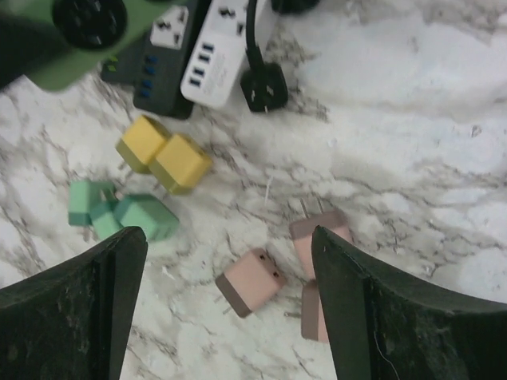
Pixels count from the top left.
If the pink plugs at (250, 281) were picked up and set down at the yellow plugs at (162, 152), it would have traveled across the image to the left.
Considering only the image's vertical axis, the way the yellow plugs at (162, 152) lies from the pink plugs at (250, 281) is up.
